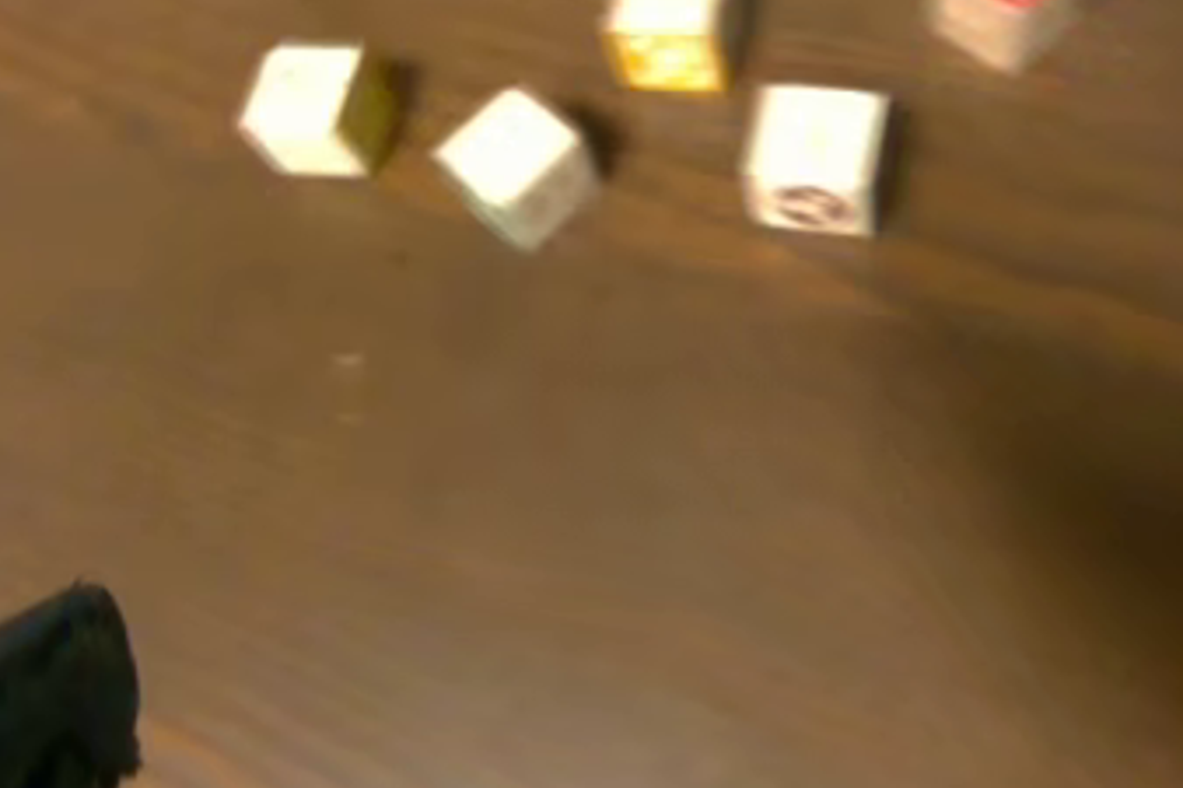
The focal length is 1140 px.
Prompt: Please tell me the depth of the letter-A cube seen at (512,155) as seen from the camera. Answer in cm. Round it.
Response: 32

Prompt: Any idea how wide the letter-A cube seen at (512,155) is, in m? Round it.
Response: 0.04

